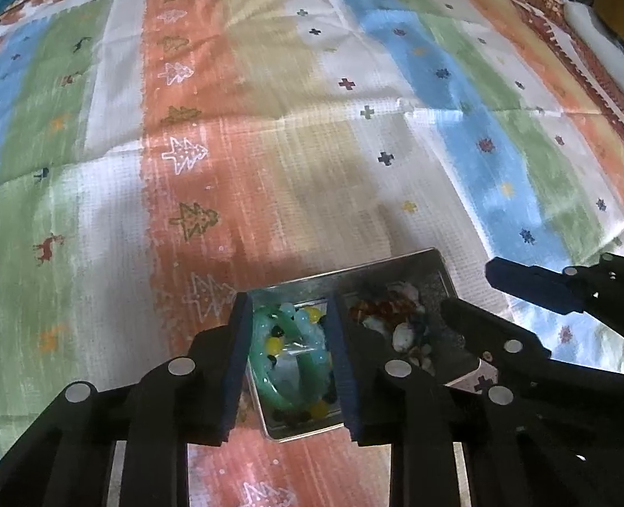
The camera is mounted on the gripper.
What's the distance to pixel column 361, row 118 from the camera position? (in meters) Approximately 0.340 meters.
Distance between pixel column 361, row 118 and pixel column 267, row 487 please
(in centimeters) Looks like 34.7 centimeters.
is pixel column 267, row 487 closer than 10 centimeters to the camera No
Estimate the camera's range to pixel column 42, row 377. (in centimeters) Depth: 19.7 centimeters.
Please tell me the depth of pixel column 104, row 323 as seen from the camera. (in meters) Around 0.225 meters.
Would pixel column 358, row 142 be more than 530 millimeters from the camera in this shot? No
